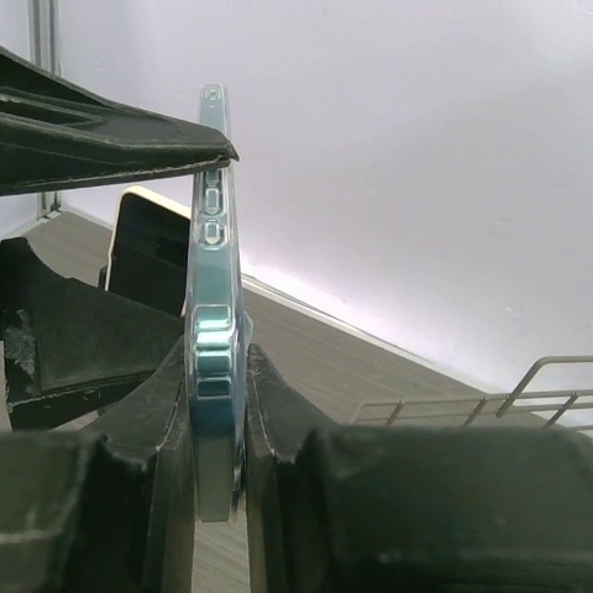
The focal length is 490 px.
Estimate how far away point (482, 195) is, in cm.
58.7
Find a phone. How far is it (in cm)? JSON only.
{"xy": [218, 321], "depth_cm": 9.1}
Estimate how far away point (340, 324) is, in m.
0.739
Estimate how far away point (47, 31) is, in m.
0.685
